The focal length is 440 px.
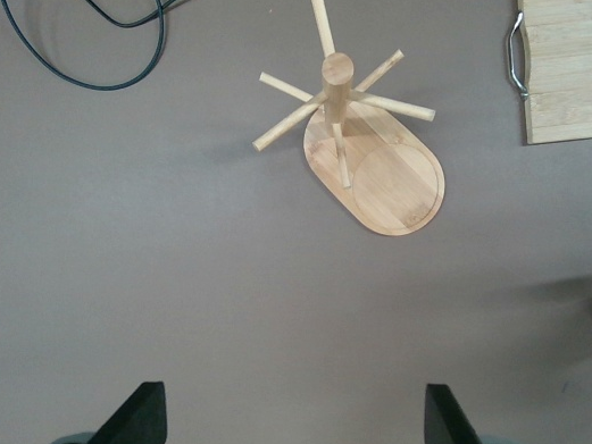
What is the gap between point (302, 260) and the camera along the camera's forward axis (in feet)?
2.08

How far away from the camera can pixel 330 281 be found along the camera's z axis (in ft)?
2.08

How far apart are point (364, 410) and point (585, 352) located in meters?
0.34

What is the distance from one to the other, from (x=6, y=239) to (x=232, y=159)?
0.35 m

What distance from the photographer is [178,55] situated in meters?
0.64

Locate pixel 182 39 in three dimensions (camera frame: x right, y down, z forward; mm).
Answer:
(-157, -254, 634)

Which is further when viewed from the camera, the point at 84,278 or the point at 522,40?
the point at 84,278

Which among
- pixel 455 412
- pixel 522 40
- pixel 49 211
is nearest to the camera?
pixel 455 412

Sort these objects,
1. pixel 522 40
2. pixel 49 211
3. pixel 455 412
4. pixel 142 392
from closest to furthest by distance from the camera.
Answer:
pixel 455 412 < pixel 142 392 < pixel 522 40 < pixel 49 211

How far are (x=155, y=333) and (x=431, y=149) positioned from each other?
1.581 feet

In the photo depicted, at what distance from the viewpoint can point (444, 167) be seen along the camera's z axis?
2.011 ft

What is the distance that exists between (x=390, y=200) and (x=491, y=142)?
0.16 meters

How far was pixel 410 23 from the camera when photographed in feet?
2.00

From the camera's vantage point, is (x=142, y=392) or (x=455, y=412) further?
(x=142, y=392)

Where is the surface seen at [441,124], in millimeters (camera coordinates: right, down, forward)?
(204, -136, 611)

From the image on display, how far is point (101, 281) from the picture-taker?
66.0cm

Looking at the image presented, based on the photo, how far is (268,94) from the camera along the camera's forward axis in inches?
24.74

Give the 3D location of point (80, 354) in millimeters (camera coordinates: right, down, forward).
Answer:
(-323, 200, 668)

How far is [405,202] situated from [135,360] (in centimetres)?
45.9

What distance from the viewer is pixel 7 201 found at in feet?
2.18

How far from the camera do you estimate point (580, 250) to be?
0.60 meters

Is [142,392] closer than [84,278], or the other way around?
[142,392]

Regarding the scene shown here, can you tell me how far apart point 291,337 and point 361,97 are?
14.88 inches
